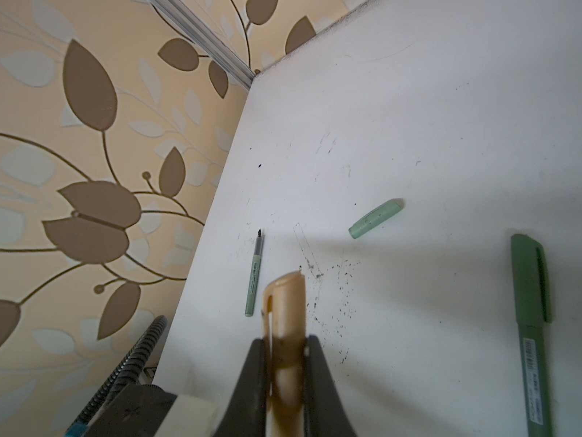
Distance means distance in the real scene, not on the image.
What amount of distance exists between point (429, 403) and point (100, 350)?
1.854 ft

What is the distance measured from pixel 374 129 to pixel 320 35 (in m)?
0.297

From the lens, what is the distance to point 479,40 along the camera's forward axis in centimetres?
26.4

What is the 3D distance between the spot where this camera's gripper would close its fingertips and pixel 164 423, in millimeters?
60

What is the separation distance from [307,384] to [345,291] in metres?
0.206

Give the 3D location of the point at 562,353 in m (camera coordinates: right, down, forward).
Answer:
(0.169, 0.079, 0.161)

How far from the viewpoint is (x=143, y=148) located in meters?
0.510

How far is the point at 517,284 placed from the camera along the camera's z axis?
17.9 cm

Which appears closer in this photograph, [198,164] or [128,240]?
[128,240]

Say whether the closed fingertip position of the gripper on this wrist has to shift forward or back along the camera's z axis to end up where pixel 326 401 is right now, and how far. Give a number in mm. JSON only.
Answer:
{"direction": "back", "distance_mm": 32}

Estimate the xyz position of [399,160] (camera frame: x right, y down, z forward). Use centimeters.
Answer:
(12.1, -6.1, 27.9)

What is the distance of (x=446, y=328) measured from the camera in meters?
0.202

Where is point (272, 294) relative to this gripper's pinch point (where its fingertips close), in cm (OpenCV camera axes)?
(-0.3, -2.3, -0.7)

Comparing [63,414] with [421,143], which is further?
[63,414]

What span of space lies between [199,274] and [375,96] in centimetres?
42.3

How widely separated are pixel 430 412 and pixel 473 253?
119 mm

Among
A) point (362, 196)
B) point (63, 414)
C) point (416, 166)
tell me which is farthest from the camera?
point (63, 414)

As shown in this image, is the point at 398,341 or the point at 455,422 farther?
the point at 398,341

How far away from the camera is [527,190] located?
19.7 centimetres

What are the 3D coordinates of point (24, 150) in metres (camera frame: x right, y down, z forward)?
(-0.440, -0.104, 0.382)

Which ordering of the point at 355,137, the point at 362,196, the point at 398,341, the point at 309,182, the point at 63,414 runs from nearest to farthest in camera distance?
the point at 398,341 < the point at 362,196 < the point at 355,137 < the point at 309,182 < the point at 63,414

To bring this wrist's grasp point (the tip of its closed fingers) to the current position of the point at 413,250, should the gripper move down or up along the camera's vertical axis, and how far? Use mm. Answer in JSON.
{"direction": "up", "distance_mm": 21}

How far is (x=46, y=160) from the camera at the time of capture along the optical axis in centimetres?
40.1

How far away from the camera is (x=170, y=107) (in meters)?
0.547

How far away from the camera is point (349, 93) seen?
0.370 metres

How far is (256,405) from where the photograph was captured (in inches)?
2.46

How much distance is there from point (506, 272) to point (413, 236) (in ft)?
0.231
